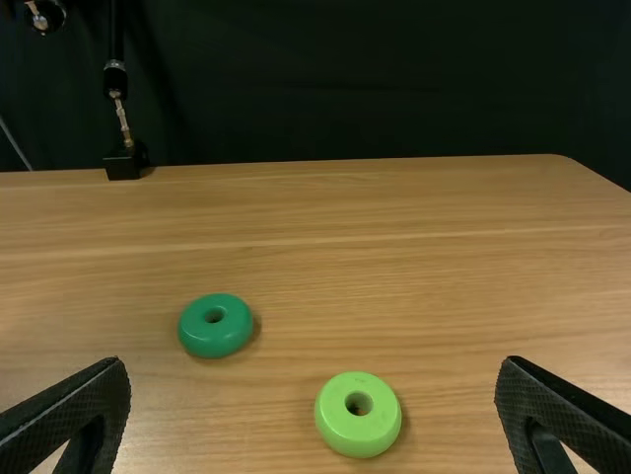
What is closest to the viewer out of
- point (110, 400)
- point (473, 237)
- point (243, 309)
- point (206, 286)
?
point (110, 400)

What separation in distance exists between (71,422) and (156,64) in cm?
66.9

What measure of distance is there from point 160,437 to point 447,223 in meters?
0.36

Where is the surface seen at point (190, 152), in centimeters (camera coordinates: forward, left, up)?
(69.9, 21.7, 15.8)

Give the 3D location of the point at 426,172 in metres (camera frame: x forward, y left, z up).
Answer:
(0.574, -0.176, 0.100)

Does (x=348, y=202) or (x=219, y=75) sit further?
(x=219, y=75)

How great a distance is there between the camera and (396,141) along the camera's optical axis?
2.254 feet

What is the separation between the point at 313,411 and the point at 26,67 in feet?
2.31

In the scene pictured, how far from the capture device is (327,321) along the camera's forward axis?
0.32 metres

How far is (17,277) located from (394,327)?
0.36 m

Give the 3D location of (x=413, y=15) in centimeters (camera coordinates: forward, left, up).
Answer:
(58.5, -16.1, 34.5)

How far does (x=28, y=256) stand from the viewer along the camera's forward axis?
404 millimetres

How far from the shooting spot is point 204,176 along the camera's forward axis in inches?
22.38

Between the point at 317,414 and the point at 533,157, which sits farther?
the point at 533,157

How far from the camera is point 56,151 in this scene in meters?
0.69

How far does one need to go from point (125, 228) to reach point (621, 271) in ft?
1.74

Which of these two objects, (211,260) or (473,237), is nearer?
(211,260)

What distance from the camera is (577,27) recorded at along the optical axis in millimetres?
591

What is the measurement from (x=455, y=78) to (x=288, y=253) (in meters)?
0.45

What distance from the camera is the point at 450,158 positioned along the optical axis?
61.9cm

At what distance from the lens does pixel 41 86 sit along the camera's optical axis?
629mm

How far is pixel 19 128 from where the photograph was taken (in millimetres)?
666

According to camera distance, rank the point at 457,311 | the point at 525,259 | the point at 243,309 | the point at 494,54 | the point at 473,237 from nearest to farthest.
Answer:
the point at 243,309, the point at 457,311, the point at 525,259, the point at 473,237, the point at 494,54
